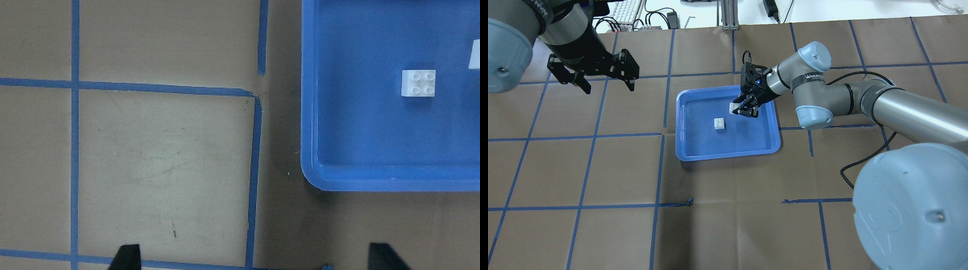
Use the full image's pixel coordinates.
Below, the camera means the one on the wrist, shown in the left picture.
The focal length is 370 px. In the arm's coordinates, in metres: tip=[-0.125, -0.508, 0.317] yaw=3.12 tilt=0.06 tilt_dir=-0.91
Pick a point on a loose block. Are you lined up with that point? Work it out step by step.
Loose block: at (418, 83)
Spot straight below the gripper: (249, 141)
Error right in the picture ≈ 0.203 m
Error up in the picture ≈ 0.072 m
Picture right, in the arm's axes = (cos(yaw), sin(yaw)) = (cos(3.12), sin(3.12)) = (-1.000, 0.022)
Picture up, in the arm's axes = (-sin(yaw), cos(yaw)) = (-0.022, -1.000)
Move = error right × picture right + error up × picture up = 0.203 × (-1.000, 0.022) + 0.072 × (-0.022, -1.000) = (-0.205, -0.068) m
Goal = tip + move = (-0.125, -0.508) + (-0.205, -0.068) = (-0.330, -0.576) m
Length of the move = √((-0.205)² + (-0.068)²) = 0.216 m
Lined up (within 0.02 m)? 0.216 ≥ 0.02, so no
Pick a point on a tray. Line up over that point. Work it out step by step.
Tray: at (386, 146)
Spot straight below the gripper: (249, 141)
Error right in the picture ≈ 0.174 m
Error up in the picture ≈ -0.006 m
Picture right, in the arm's axes = (cos(yaw), sin(yaw)) = (cos(3.12), sin(3.12)) = (-1.000, 0.022)
Picture up, in the arm's axes = (-sin(yaw), cos(yaw)) = (-0.022, -1.000)
Move = error right × picture right + error up × picture up = 0.174 × (-1.000, 0.022) + (-0.006) × (-0.022, -1.000) = (-0.174, 0.010) m
Goal = tip + move = (-0.125, -0.508) + (-0.174, 0.010) = (-0.299, -0.498) m
Length of the move = √((-0.174)² + 0.010²) = 0.174 m
Already lined up (within 0.02 m)? 0.174 ≥ 0.02, so no
